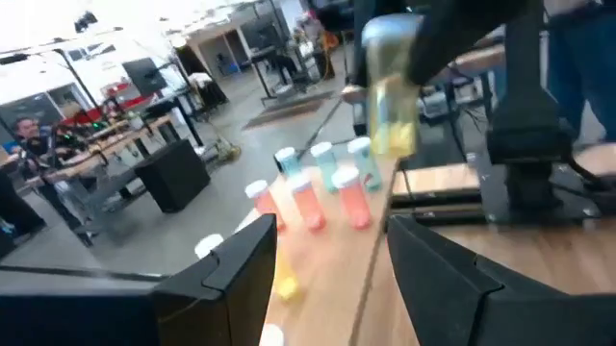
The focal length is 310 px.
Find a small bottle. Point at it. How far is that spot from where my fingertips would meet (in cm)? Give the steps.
Where the fingertips would meet: pixel (338, 230), depth ~ 11.0 cm
Small bottle: pixel (347, 183), depth ~ 29.9 cm
Ahead = object depth - fingertip depth = 29.9 - 11.0 = 18.9 cm
Right of the fingertips ~ 2.6 cm
Down from the fingertips ~ -1.2 cm
Distance = sqrt(ahead**2 + right**2 + down**2) = sqrt(18.9**2 + 2.6**2 + (-1.2)**2) = 19.1 cm
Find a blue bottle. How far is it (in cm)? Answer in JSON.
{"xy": [321, 152], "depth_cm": 38.1}
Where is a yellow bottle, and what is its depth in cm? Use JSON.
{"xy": [285, 278], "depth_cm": 27.1}
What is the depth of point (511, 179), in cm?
42.5
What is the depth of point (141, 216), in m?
3.23
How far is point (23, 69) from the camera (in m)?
3.25
